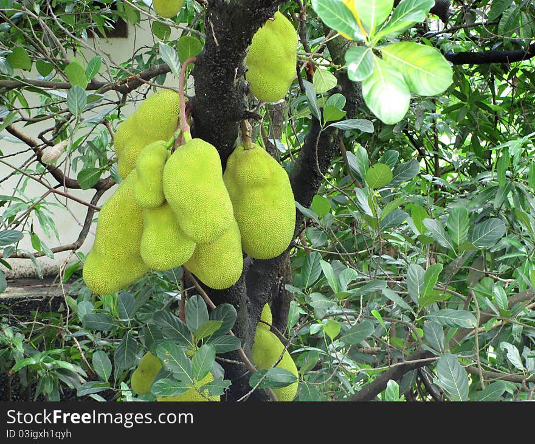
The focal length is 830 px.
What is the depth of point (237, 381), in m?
3.131
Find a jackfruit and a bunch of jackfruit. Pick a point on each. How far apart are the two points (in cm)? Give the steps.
Jackfruit: at (116, 242), depth ≈ 255.3 cm
Bunch of jackfruit: at (187, 206), depth ≈ 236.6 cm
Gap across the image ≈ 26.0 cm
Depth gap = 255.3 - 236.6 = 18.7 cm
Total distance = √(gap across the image² + depth gap²) = √(26.0² + 18.7²) = 32.0 cm
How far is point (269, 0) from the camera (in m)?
2.223
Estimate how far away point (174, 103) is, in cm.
264.9
